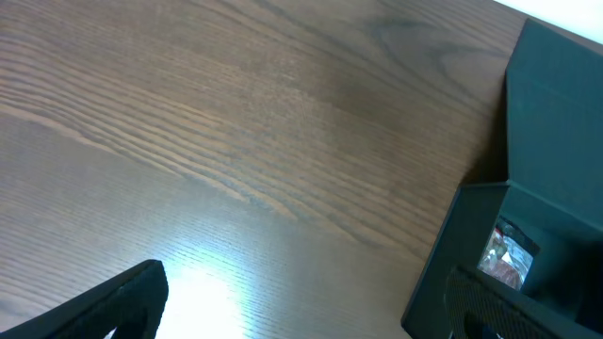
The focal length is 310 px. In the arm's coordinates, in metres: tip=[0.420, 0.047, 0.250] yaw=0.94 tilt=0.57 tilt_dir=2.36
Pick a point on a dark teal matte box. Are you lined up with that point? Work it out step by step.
Dark teal matte box: pixel (549, 196)
Where the gripper would land: (280, 221)
Error right in the image ≈ 0.255 m
Error up in the image ≈ 0.032 m
Image right, in the arm's axes = (cos(yaw), sin(yaw)) = (cos(0.94), sin(0.94)) = (0.590, 0.808)
Image up, in the arm's axes = (-sin(yaw), cos(yaw)) = (-0.808, 0.590)
Move = error right · image right + error up · image up = 0.255 · (0.590, 0.808) + 0.032 · (-0.808, 0.590) = (0.125, 0.225) m
New position = tip + move = (0.420, 0.047) + (0.125, 0.225) = (0.545, 0.272) m
Length of the move = √(0.125² + 0.225²) = 0.257 m
Lined up (within 0.02 m)? 0.257 ≥ 0.02, so no
